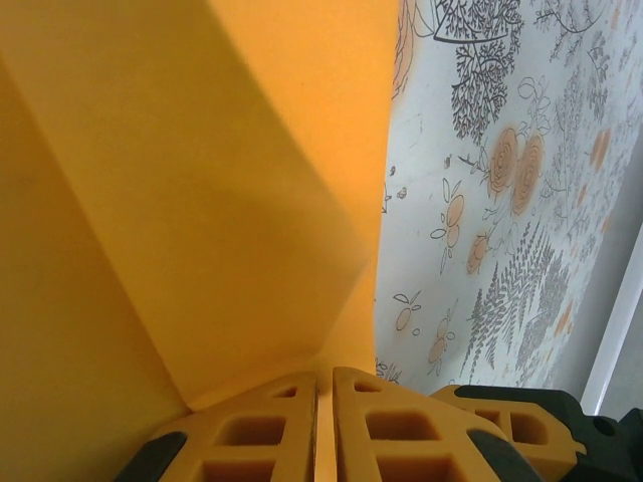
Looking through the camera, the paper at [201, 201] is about 62 mm away.
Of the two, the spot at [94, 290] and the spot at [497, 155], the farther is the spot at [497, 155].
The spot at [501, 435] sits 62 mm from the camera.
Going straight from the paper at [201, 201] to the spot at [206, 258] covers 10 mm.
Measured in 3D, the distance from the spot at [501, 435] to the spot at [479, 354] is 170 mm.
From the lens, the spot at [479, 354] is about 217 mm away.
